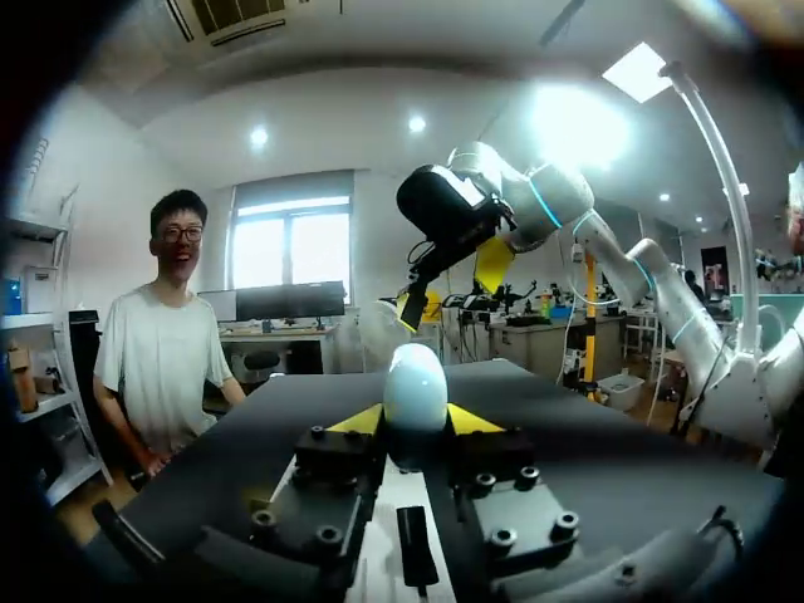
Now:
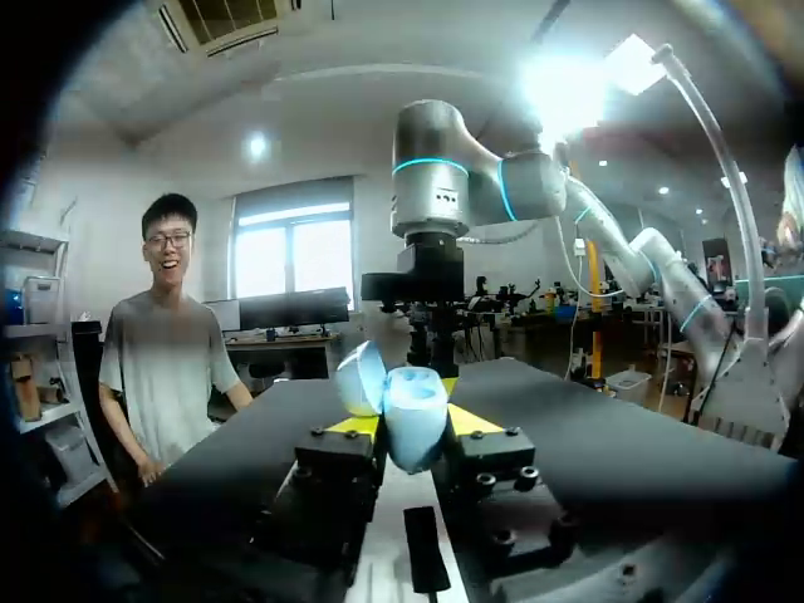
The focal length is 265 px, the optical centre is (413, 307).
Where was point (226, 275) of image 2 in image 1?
[224, 265]
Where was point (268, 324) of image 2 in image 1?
[264, 316]
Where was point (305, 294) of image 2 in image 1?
[302, 287]
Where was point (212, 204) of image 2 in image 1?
[213, 193]
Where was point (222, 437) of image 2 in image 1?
[220, 433]
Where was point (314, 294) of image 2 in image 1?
[311, 287]
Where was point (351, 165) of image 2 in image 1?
[353, 159]
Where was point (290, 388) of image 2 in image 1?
[287, 384]
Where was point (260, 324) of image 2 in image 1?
[256, 316]
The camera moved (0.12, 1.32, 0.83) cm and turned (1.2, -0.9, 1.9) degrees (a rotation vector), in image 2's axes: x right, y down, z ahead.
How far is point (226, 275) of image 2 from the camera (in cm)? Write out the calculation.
Match in image 1: (224, 265)
Lens distortion: too large to triangulate
Depth by eye ~ 253.7 cm
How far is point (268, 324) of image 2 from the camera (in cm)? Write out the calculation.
Match in image 1: (264, 316)
Lens distortion: too large to triangulate
Depth by eye ~ 221.6 cm
